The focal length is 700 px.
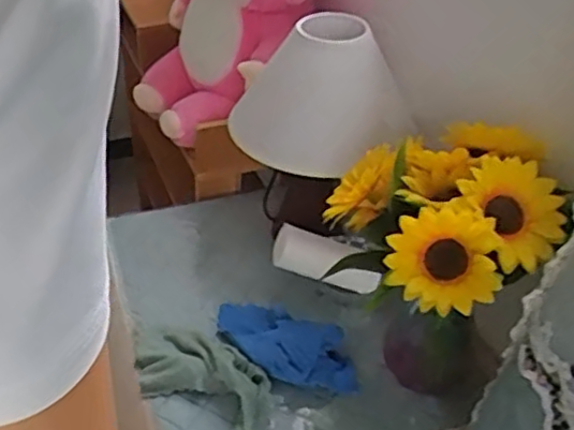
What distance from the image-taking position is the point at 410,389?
2.595 feet

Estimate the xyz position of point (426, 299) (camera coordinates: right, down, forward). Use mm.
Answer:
(110, 69, 580)

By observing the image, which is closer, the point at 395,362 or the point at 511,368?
the point at 511,368

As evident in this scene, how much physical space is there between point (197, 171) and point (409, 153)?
38.1cm

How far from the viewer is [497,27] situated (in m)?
0.79

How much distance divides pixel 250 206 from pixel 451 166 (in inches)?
14.35

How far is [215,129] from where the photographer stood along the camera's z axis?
3.163 ft

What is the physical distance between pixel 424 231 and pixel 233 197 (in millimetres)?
446

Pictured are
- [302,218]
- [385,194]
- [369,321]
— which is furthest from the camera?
[302,218]

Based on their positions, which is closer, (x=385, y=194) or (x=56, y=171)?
(x=56, y=171)

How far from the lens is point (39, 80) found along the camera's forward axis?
165 millimetres

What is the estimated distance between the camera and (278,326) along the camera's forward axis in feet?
2.63

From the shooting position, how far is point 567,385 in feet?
1.71

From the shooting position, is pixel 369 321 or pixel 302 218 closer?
pixel 369 321

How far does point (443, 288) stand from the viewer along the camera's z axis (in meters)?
0.58

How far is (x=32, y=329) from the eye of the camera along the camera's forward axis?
20.1 cm

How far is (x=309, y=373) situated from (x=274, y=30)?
43.3cm

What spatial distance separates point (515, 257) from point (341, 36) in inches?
12.40

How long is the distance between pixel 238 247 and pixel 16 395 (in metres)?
0.77

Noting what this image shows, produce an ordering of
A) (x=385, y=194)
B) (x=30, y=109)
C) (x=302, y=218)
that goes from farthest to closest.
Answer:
(x=302, y=218)
(x=385, y=194)
(x=30, y=109)

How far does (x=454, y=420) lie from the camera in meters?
0.76

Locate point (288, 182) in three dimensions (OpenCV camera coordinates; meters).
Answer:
(0.000, -0.043, 0.949)

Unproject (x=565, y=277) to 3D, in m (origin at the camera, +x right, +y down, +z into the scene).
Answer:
(0.205, 0.047, 0.552)
